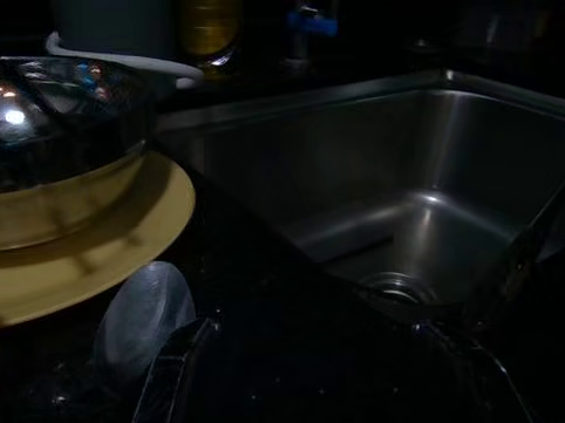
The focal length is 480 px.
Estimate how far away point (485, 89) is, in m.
0.70
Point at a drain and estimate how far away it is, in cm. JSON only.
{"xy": [400, 286], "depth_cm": 63.5}
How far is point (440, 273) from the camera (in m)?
0.68
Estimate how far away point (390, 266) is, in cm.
67.1
